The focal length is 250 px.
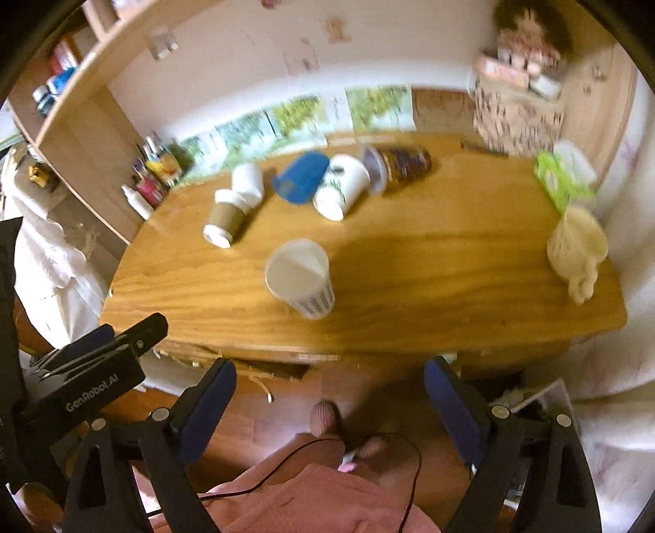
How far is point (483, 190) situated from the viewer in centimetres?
36.5

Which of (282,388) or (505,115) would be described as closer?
(505,115)

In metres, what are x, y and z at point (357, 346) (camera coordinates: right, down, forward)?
(0.031, 0.068, 0.300)

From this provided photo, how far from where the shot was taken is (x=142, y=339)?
12.1 cm

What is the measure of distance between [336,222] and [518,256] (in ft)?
0.95

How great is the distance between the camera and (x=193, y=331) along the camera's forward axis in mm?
362

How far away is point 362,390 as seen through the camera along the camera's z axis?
3.081 feet

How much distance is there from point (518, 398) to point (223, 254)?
99.5 cm

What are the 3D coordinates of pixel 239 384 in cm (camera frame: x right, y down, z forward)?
(-42.3, 43.3, 105.0)

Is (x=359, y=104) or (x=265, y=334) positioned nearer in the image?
(x=265, y=334)

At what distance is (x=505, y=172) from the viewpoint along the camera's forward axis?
0.38 meters

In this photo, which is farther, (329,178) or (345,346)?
(329,178)

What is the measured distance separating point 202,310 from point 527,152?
2.387 feet

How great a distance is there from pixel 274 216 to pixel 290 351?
245 mm

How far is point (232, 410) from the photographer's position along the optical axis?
1.00 meters

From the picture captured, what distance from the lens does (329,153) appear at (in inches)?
19.37

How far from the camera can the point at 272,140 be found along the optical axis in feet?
1.91
